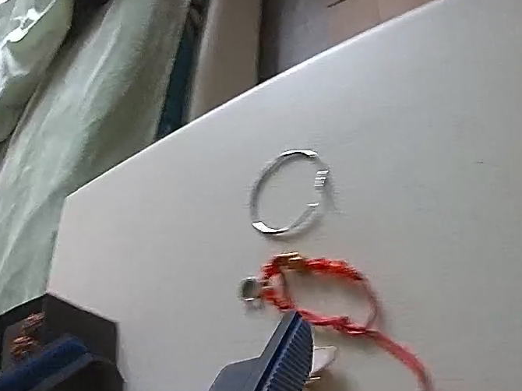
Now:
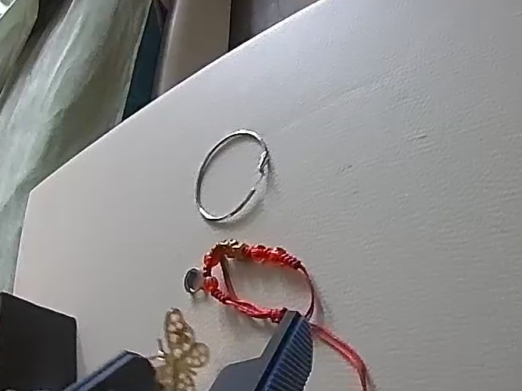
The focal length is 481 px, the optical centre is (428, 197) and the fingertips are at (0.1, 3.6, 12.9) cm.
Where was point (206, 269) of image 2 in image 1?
[265, 278]
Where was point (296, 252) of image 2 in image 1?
[356, 265]
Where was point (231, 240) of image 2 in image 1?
[289, 252]
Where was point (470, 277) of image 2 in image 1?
out of view
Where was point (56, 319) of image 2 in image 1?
[97, 322]
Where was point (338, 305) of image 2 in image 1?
[398, 314]
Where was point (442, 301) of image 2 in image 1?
[497, 311]
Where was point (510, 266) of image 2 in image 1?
out of view
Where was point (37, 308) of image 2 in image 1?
[80, 310]
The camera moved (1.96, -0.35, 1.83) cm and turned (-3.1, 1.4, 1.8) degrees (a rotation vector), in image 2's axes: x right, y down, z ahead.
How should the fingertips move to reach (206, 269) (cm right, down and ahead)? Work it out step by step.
In image 1: (265, 278)
Lens distortion: too large to triangulate
Depth by eye ~ 21.0 cm
Right of the camera ~ -10.6 cm
Down from the camera ~ 3.4 cm
From the fingertips = (right, down, depth) - fingertips = (-10.6, 3.4, 21.0) - (0.1, 3.6, 12.9) = (-10.7, -0.2, 8.1) cm
Between the fingers? no
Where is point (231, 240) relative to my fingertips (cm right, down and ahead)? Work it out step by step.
In image 1: (289, 252)
Lens distortion: too large to triangulate
Depth by eye ~ 21.6 cm
Right of the camera ~ -9.5 cm
Down from the camera ~ 2.1 cm
From the fingertips = (right, down, depth) - fingertips = (-9.5, 2.1, 21.6) - (0.1, 3.6, 12.9) = (-9.6, -1.5, 8.7) cm
Between the fingers? no
